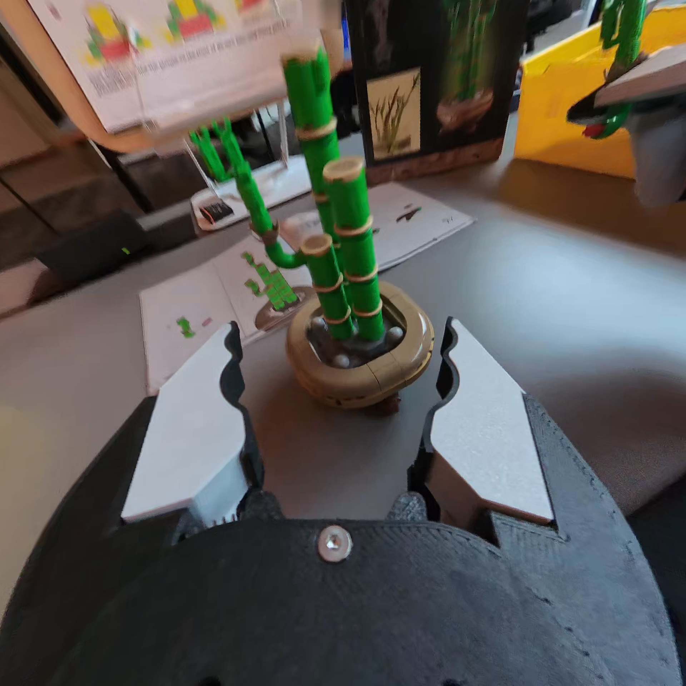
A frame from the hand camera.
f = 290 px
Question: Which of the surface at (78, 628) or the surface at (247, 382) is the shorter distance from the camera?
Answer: the surface at (78, 628)

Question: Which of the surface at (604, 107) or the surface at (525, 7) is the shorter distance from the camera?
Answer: the surface at (604, 107)

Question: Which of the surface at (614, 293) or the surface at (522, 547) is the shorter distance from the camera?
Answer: the surface at (522, 547)

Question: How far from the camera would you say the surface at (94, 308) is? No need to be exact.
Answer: 37 centimetres

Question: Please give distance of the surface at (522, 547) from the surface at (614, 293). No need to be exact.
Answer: 28 centimetres

